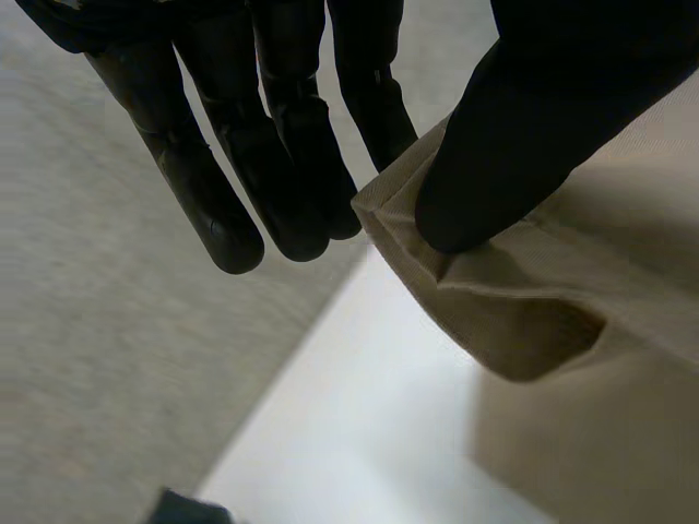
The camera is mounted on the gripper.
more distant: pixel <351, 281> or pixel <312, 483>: pixel <351, 281>
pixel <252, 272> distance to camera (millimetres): 619
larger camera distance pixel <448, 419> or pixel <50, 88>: pixel <50, 88>
